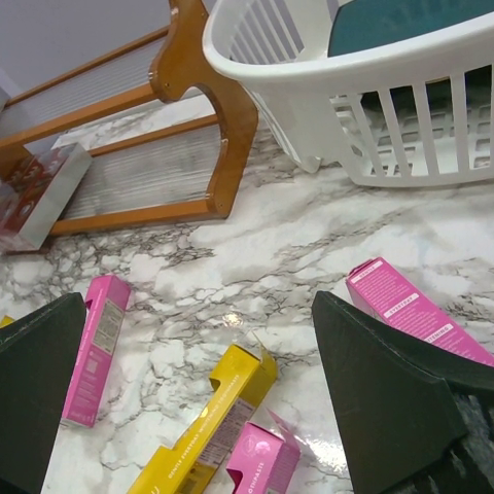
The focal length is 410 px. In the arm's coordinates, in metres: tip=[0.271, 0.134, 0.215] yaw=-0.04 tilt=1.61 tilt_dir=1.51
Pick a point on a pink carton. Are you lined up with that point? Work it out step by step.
Pink carton: pixel (108, 293)
Spot straight below the gripper: (343, 447)
Offset right in the image ~ -0.212 m
Offset up in the image ~ 0.183 m
Image right, in the arm's axes = (cos(yaw), sin(yaw)) = (cos(-0.04), sin(-0.04)) = (0.999, -0.040)
Image up, in the arm's axes = (-sin(yaw), cos(yaw)) = (0.040, 0.999)
Move = offset right * image right + offset up * image up = -0.212 * (0.999, -0.040) + 0.183 * (0.040, 0.999) = (-0.204, 0.191) m
New position = tip + move = (0.271, 0.134) + (-0.204, 0.191) = (0.067, 0.325) m
Distance to move = sqrt((-0.204)**2 + 0.191**2) = 0.279 m
Lined up (within 0.02 m)? 0.279 >= 0.02, so no
